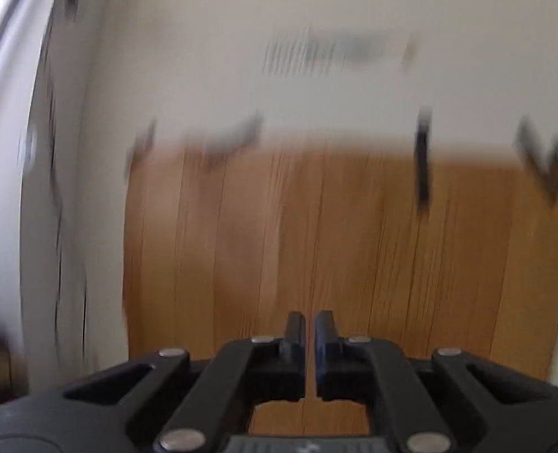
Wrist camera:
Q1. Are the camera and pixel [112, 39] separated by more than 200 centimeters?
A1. no

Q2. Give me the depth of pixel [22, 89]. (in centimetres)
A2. 80.5 centimeters

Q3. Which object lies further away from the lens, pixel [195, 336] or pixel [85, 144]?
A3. pixel [85, 144]

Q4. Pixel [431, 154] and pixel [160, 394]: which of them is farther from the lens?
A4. pixel [431, 154]

